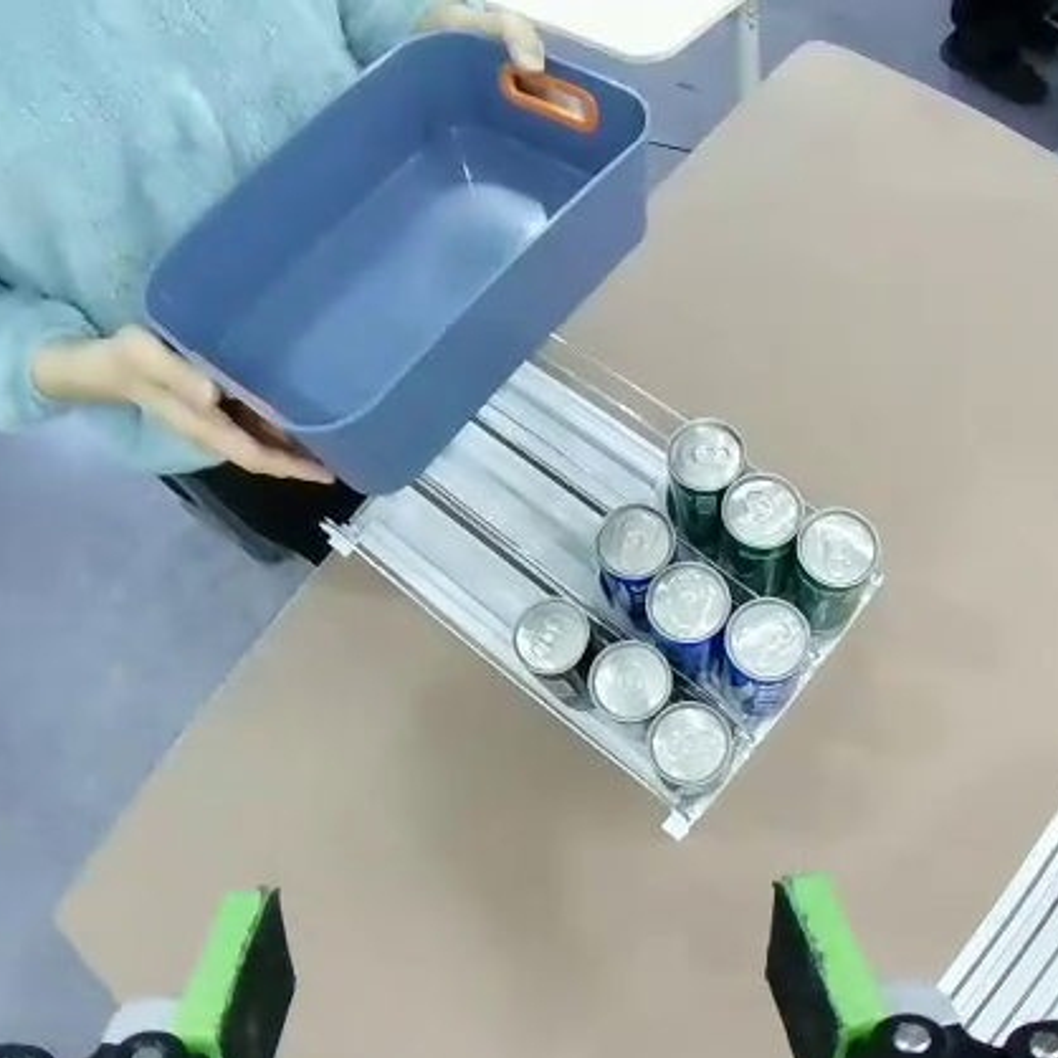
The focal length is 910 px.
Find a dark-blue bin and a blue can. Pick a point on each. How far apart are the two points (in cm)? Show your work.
Dark-blue bin: pixel (406, 251), depth ≈ 56.3 cm
Blue can: pixel (636, 542), depth ≈ 56.7 cm
Difference in the image plane ≈ 24.3 cm
Depth difference = 56.7 - 56.3 = 0.4 cm
Total distance = √(difference in the image plane² + depth difference²) = √(24.3² + 0.4²) = 24.3 cm
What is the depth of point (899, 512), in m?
0.68
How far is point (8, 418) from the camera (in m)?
0.54
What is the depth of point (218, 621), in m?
1.78
